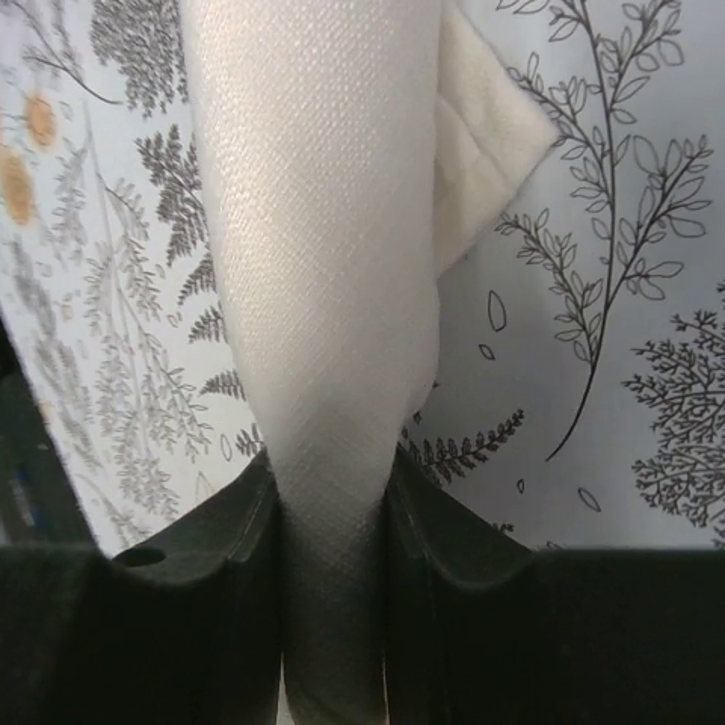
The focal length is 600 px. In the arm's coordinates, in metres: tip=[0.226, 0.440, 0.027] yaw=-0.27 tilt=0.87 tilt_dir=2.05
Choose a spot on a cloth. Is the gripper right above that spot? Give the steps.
Cloth: at (319, 227)
Spot straight below the gripper: (364, 432)
Error right in the picture ≈ 0.025 m, ignoring height (the point only appears left of the landing spot because of the viewpoint)
Error up in the picture ≈ 0.055 m
Picture right, in the arm's axes = (cos(yaw), sin(yaw)) = (cos(-0.27), sin(-0.27)) = (0.964, -0.267)
Picture up, in the arm's axes = (-sin(yaw), cos(yaw)) = (0.267, 0.964)
Move = error right · picture right + error up · picture up = 0.025 · (0.964, -0.267) + 0.055 · (0.267, 0.964) = (0.039, 0.046) m
New position = tip + move = (0.226, 0.440) + (0.039, 0.046) = (0.265, 0.486) m
Distance to move = √(0.039² + 0.046²) = 0.060 m
Lined up (within 0.02 m)? 0.060 ≥ 0.02, so no
